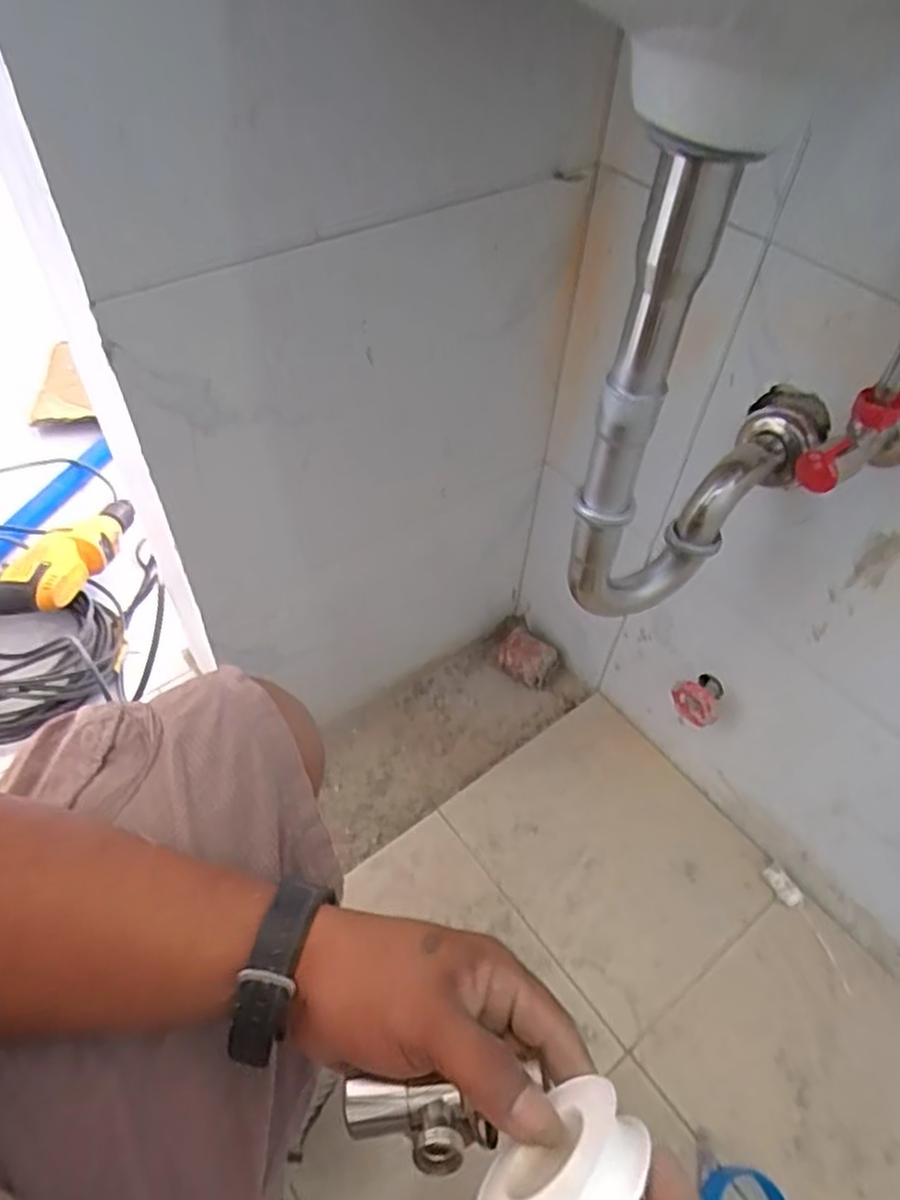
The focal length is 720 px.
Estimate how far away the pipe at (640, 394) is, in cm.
46.8
